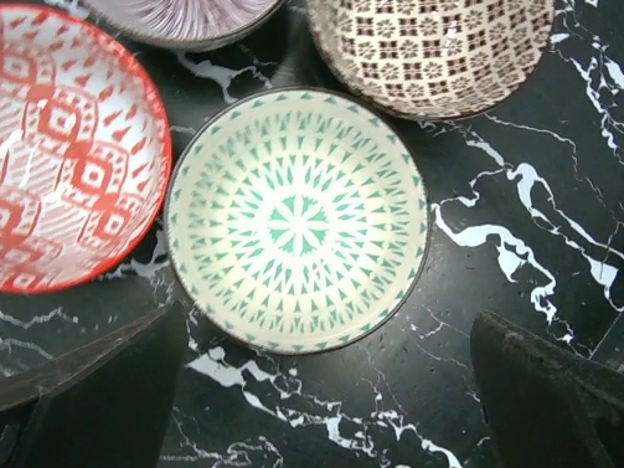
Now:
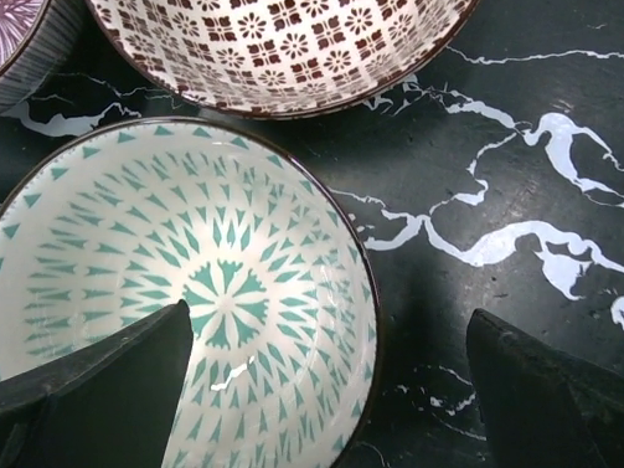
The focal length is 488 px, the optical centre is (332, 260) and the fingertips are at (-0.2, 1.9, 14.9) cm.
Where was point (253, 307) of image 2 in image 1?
[317, 232]
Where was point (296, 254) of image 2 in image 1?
[360, 203]
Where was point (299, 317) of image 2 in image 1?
[349, 246]
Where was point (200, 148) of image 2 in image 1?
[343, 117]
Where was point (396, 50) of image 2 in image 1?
[457, 97]
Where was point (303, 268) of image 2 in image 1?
[361, 214]
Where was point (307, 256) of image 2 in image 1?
[368, 205]
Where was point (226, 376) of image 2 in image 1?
[287, 274]
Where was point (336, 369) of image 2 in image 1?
[368, 291]
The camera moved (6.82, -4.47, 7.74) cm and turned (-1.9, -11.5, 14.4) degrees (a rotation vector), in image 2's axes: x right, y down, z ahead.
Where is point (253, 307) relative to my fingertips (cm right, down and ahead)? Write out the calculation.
Match in image 1: (317, 232)
Lens distortion: small
With the camera's turn undone = (317, 232) rotated by (1.9, 11.5, -14.4) degrees = (406, 208)
Parallax in x = 406 - 253 = 153 px
Pixels from centre = 406 - 332 = 74 px
Depth = (focal length * move right - pixels from centre * move ahead) / parallax = (488 * 6.82 - 74 * 7.74) / 153 = (3328.16 - 572.76) / 153 = 2755.4 / 153 = 18.0 cm
Right of the camera = (x - centre x) * depth / focal length = (253 - 332) * 18.0 / 488 = -2.9 cm
Down from the camera = (y - centre y) * depth / focal length = (307 - 260) * 18.0 / 488 = 1.7 cm
Offset = (right, down, depth) - fingertips = (-2.9, 1.7, 18.0) - (-0.2, 1.9, 14.9) = (-2.7, -0.2, 3.1) cm
Between the fingers? no
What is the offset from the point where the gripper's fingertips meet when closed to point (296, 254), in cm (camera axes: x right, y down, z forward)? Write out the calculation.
Match in image 1: (360, 203)
Lens distortion: small
With the camera's turn undone = (360, 203) rotated by (1.9, 11.5, -14.4) degrees = (442, 167)
Parallax in x = 442 - 296 = 146 px
Pixels from centre = 442 - 332 = 110 px
Depth = (focal length * move right - pixels from centre * move ahead) / parallax = (488 * 6.82 - 110 * 7.74) / 146 = (3328.16 - 851.4) / 146 = 2476.76 / 146 = 17.0 cm
Right of the camera = (x - centre x) * depth / focal length = (296 - 332) * 17.0 / 488 = -1.3 cm
Down from the camera = (y - centre y) * depth / focal length = (254 - 260) * 17.0 / 488 = -0.2 cm
Offset = (right, down, depth) - fingertips = (-1.3, -0.2, 17.0) - (-0.2, 1.9, 14.9) = (-1.1, -2.1, 2.1) cm
Between the fingers? no
